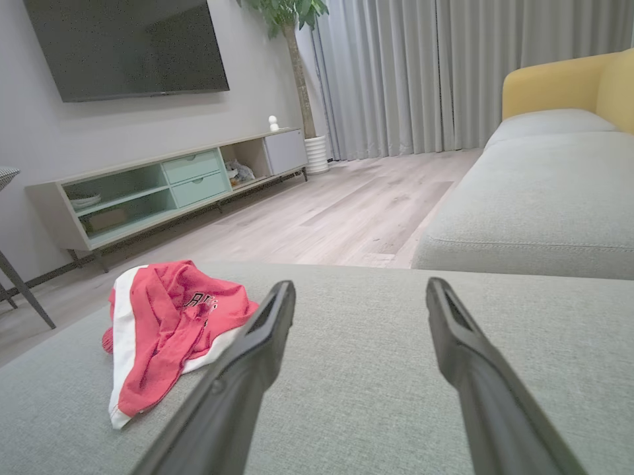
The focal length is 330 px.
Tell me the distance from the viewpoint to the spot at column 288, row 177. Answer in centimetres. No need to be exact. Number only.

353

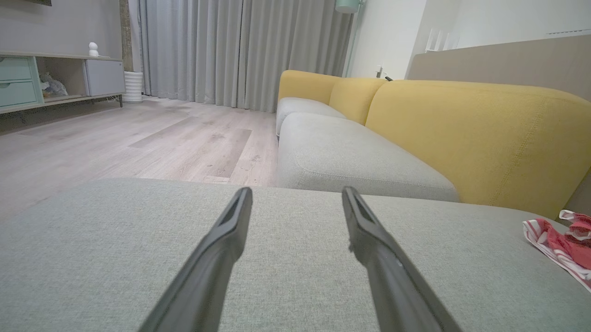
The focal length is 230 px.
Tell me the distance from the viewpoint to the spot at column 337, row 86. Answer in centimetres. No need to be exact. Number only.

247

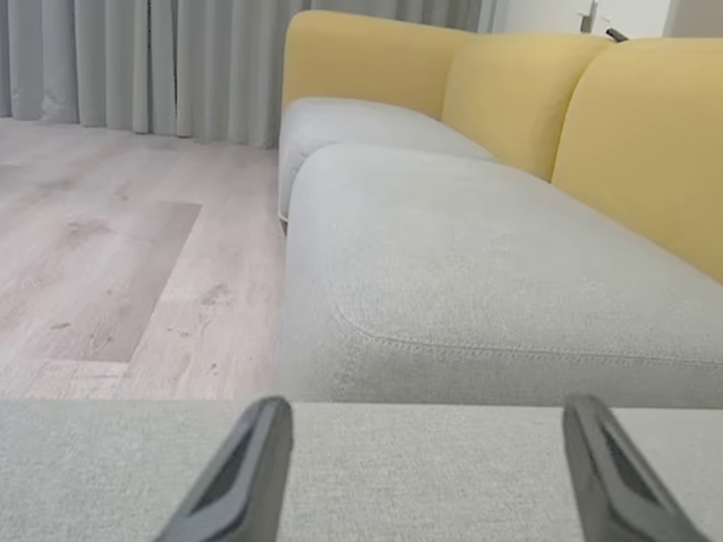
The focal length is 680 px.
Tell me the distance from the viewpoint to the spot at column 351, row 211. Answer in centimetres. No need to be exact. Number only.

96

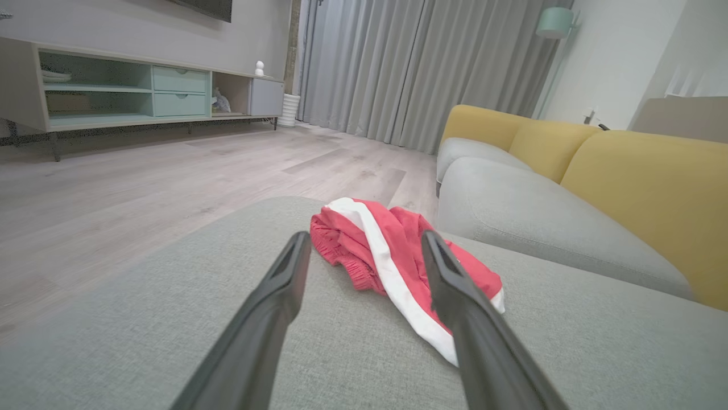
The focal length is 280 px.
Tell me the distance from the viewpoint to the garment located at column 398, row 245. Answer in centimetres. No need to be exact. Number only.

29

